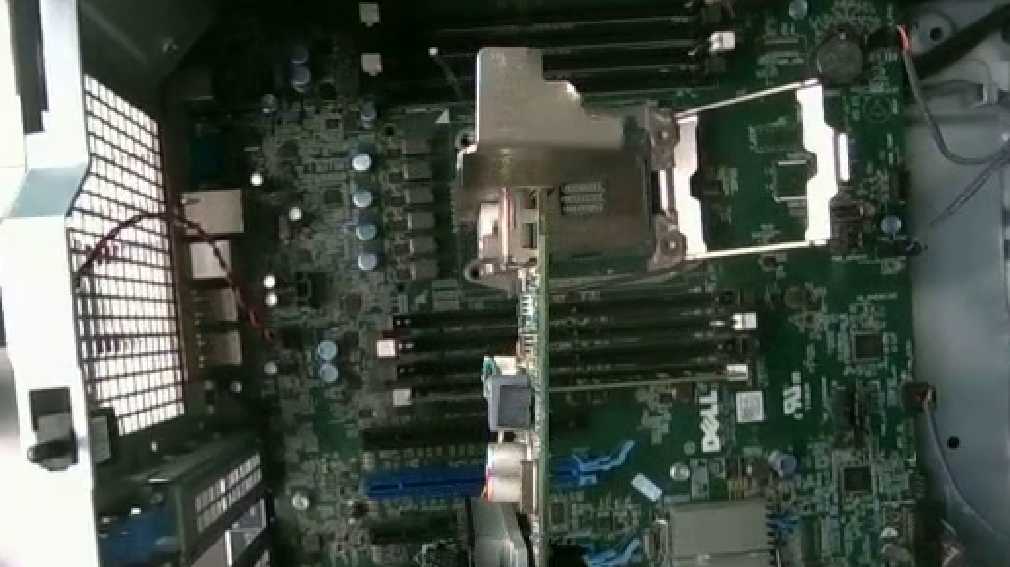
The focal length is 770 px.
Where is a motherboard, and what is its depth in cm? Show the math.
Position in the image: (725, 421)
Edges: (199, 340), (910, 316)
Apparent span = sqrt((910 - 199)^2 + (340 - 316)^2) = 711 px
Real span ≈ 30.5 cm
Depth = focal length * real span / apparent span = 770 * 30.5 / 711 = 33.0 cm
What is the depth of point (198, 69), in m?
0.30
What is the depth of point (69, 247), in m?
0.18
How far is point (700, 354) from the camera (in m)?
0.33
